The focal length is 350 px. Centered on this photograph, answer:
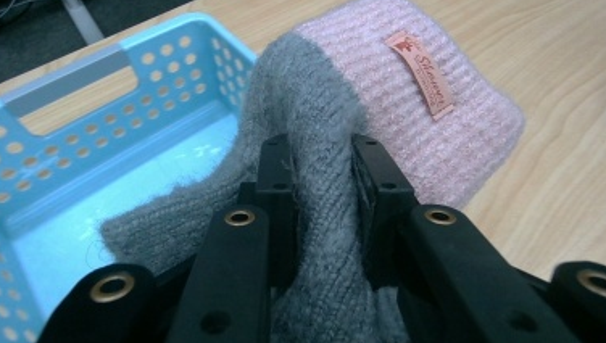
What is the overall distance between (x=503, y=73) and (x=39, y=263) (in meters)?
0.433

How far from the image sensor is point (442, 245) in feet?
0.215

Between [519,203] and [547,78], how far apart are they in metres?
0.159

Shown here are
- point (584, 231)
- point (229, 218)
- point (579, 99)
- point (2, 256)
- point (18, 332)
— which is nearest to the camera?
point (229, 218)

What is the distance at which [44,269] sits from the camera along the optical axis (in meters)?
0.236

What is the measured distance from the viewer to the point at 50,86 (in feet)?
0.724

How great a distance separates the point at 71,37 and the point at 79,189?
1.460 m

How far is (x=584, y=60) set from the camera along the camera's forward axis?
36.7 centimetres

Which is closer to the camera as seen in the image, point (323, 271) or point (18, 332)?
point (323, 271)

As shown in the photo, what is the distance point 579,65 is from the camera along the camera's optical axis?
0.363 metres

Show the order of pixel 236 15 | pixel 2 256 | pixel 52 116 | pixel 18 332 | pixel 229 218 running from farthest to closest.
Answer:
1. pixel 236 15
2. pixel 52 116
3. pixel 2 256
4. pixel 18 332
5. pixel 229 218

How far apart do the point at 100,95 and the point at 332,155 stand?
0.311 meters

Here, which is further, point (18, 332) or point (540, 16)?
point (540, 16)

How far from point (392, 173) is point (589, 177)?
29.1 centimetres

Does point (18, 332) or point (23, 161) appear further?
point (23, 161)

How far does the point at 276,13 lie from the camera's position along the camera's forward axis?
0.395m

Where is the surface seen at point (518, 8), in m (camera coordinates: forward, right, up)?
(0.413, 0.252, 0.191)

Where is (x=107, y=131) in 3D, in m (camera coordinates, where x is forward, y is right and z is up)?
(0.266, -0.152, 0.031)

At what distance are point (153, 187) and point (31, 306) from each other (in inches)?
4.25

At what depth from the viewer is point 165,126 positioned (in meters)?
0.299

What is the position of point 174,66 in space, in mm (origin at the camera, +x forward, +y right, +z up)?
(270, -100, 82)

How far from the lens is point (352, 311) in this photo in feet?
0.275

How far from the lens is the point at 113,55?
236 millimetres
